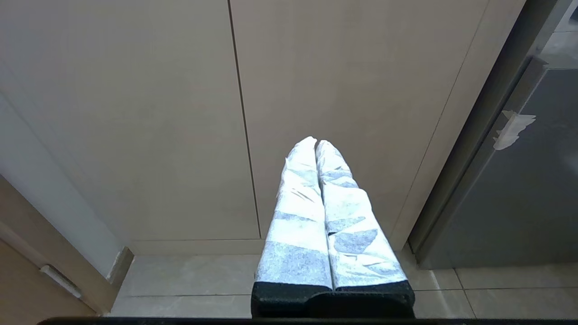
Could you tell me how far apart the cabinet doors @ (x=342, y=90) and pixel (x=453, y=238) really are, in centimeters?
69.7 centimeters.

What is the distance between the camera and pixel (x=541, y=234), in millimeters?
1009 millimeters.

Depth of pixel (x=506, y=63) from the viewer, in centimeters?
69.5 centimeters.

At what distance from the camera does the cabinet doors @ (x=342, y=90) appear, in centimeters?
69.7 centimeters.

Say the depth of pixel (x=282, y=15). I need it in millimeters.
576 millimeters.

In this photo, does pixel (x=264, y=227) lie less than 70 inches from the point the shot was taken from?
Yes.

